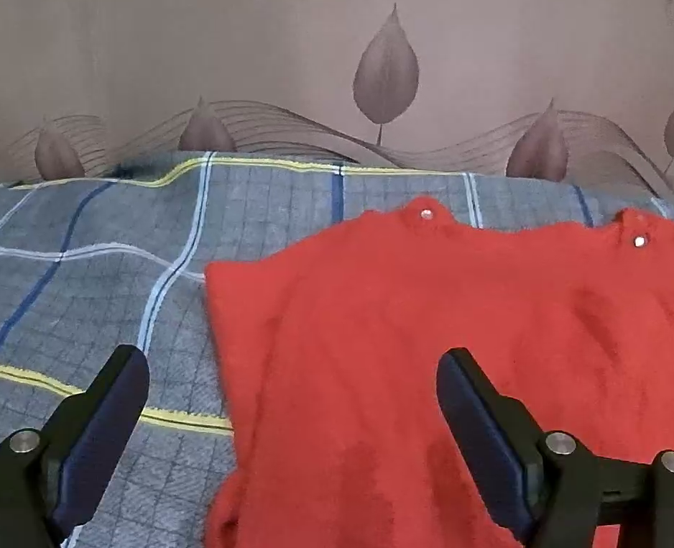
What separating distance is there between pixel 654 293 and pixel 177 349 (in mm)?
297

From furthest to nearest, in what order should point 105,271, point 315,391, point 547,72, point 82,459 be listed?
point 547,72 → point 105,271 → point 315,391 → point 82,459

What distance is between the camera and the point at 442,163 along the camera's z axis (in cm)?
36.0

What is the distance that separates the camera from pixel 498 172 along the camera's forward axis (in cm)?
35.9

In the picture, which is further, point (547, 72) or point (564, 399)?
point (547, 72)

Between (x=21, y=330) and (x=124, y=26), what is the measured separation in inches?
9.25

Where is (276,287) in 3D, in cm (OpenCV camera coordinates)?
(-3.2, 0.7, 23.5)

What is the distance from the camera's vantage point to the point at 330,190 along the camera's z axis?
0.32 metres

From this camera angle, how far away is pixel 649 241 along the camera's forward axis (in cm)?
28.3

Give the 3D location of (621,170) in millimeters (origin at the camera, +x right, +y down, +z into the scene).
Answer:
(264, -85, 337)

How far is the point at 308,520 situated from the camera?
5.66 inches

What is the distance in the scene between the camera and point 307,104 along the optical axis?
0.33m

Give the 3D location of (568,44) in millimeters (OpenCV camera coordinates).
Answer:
(185, -170, 275)

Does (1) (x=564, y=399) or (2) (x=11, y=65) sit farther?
(2) (x=11, y=65)

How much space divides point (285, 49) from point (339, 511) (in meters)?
0.30

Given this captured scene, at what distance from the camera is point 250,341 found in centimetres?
20.3

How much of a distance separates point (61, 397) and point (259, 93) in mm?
259

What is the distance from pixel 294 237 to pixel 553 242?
7.26 inches

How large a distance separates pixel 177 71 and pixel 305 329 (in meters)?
0.23

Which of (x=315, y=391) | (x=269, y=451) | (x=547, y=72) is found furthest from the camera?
(x=547, y=72)

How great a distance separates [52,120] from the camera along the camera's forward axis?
323 millimetres

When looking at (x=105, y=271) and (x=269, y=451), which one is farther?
(x=105, y=271)

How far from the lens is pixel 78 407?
75 mm
